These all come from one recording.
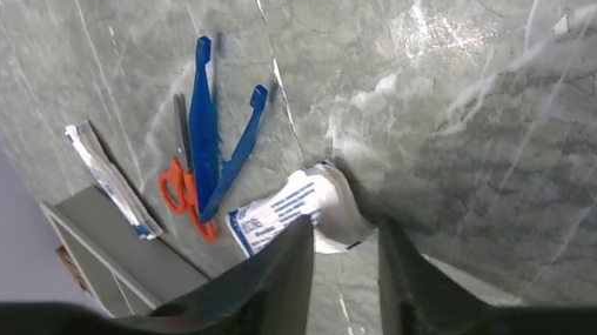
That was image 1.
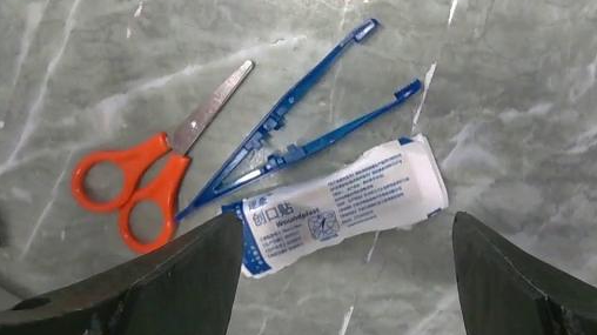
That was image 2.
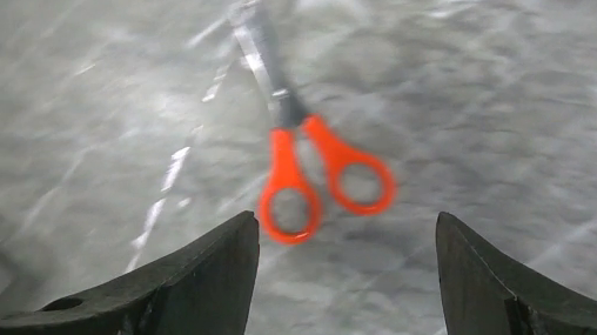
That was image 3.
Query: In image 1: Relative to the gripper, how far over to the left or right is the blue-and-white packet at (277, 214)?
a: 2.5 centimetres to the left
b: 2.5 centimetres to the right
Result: a
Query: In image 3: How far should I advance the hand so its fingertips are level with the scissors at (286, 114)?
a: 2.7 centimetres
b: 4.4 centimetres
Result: b
